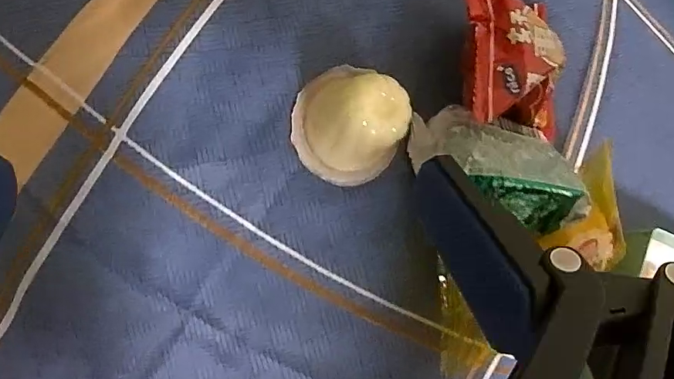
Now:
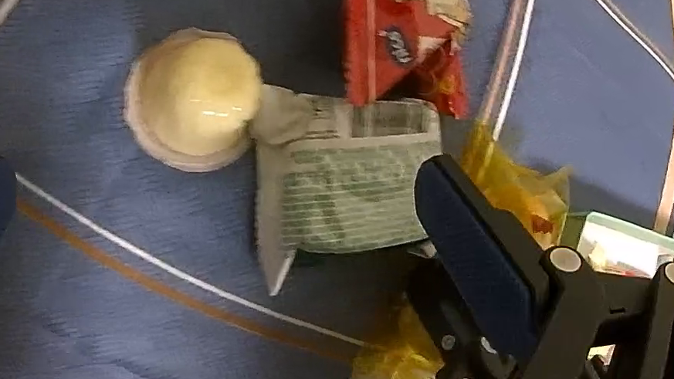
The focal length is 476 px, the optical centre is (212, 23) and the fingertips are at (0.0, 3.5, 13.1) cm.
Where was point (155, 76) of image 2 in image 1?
[318, 104]
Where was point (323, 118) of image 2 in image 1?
[455, 140]
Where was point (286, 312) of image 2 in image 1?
[408, 308]
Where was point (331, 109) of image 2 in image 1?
[460, 132]
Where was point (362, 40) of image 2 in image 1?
[484, 75]
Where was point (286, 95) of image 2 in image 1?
[427, 121]
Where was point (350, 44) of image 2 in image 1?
[475, 78]
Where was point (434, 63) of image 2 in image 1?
[534, 98]
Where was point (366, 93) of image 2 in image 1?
[486, 119]
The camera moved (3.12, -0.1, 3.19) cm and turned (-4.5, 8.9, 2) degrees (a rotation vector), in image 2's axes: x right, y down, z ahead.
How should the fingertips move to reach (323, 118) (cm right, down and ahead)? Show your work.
In image 1: (455, 140)
Lens distortion: too large to triangulate
Depth: about 13.9 cm
Right of the camera = (x - centre x) * depth / focal length = (323 - 212) * 13.9 / 476 = 3.2 cm
Down from the camera = (y - centre y) * depth / focal length = (118 - 23) * 13.9 / 476 = 2.8 cm
Offset = (right, down, depth) - fingertips = (3.2, 2.8, 13.9) - (0.0, 3.5, 13.1) = (3.2, -0.7, 0.8) cm
Between the fingers? maybe
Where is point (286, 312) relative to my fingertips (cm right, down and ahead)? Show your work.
In image 1: (408, 308)
Lens distortion: too large to triangulate
Depth: about 14.3 cm
Right of the camera: about 2.6 cm
Down from the camera: about 10.1 cm
Offset = (right, down, depth) - fingertips = (2.6, 10.1, 14.3) - (0.0, 3.5, 13.1) = (2.6, 6.6, 1.2) cm
Between the fingers? no
